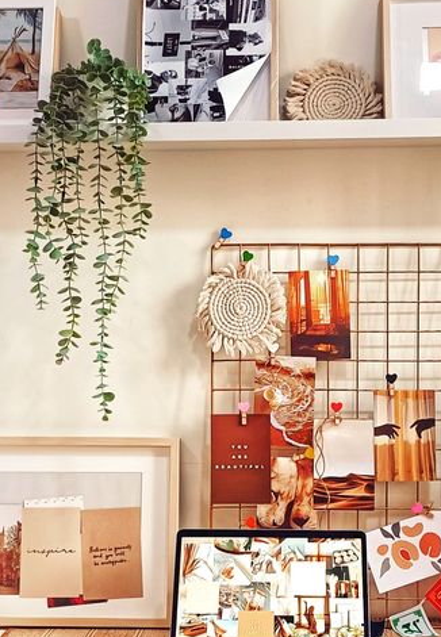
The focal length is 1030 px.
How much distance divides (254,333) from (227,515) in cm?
35

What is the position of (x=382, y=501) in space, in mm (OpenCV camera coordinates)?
(297, 336, 1860)

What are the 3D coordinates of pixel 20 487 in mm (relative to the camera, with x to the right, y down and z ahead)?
(-367, 313, 1912)

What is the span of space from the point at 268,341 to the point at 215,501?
31cm

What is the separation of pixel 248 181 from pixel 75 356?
0.45 metres

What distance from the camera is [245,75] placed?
181cm

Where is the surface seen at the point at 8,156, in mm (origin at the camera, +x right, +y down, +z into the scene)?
(-384, -294, 1931)

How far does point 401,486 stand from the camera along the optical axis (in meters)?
1.86

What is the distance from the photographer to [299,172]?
1.88 meters

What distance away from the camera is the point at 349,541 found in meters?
1.70

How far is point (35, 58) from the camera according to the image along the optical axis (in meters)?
1.88

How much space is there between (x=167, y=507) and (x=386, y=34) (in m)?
0.93

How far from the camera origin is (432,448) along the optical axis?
183cm

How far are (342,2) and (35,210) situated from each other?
2.18 ft

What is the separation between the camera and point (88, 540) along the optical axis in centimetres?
187

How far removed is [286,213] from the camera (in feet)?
6.19

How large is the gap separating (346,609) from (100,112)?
3.05 feet

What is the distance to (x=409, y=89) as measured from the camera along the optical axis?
5.86 ft
